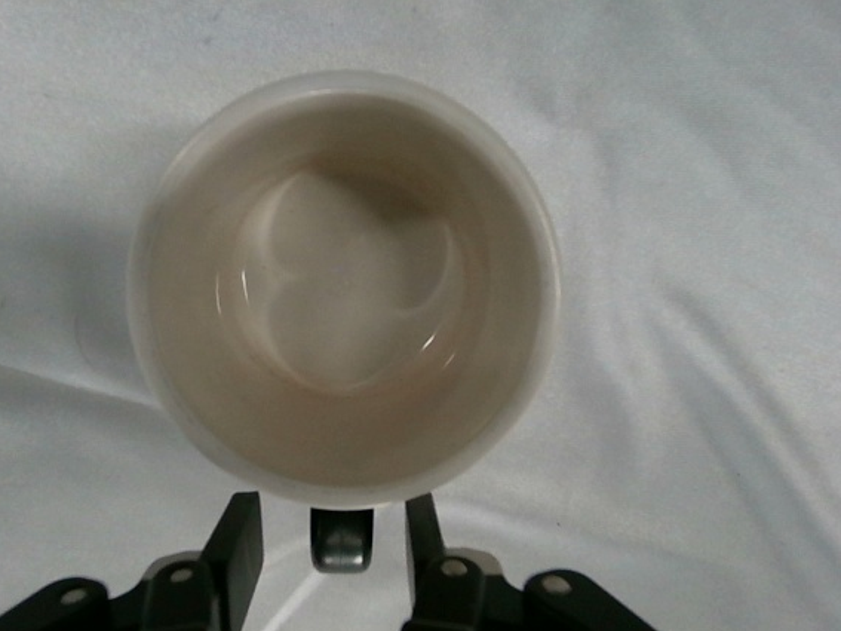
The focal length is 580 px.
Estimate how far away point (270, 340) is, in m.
0.250
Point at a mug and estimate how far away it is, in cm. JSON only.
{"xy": [344, 284], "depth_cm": 24.7}
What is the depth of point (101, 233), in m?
0.241
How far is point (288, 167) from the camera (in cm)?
23.6
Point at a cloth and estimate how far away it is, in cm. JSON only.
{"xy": [660, 85], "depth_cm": 25.5}
